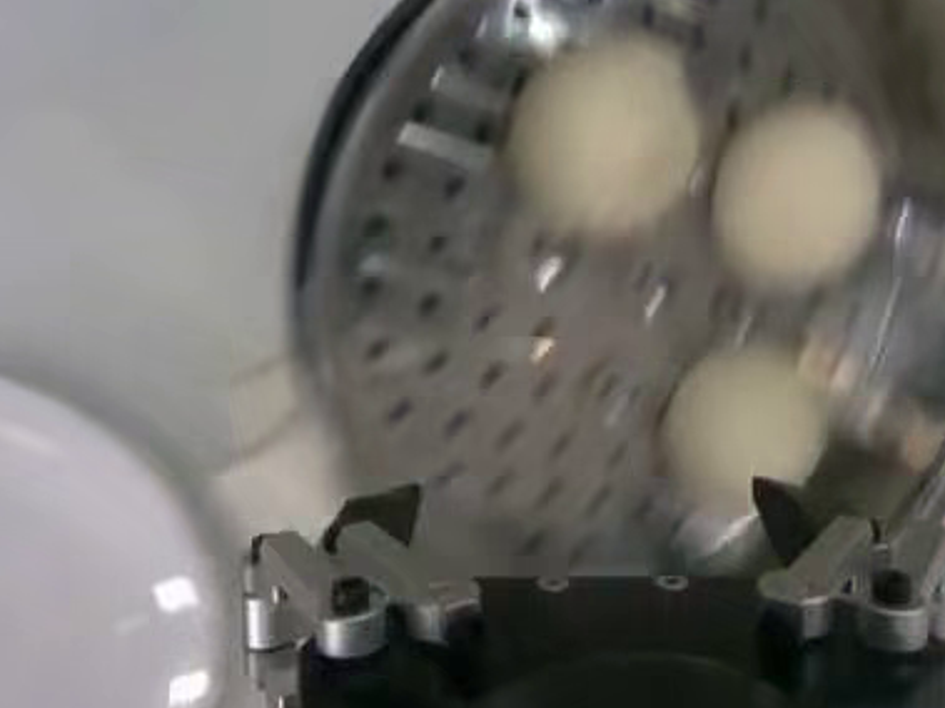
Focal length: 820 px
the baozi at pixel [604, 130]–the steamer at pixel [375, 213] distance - 0.091 m
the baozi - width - 0.073 m
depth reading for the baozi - 0.301 m
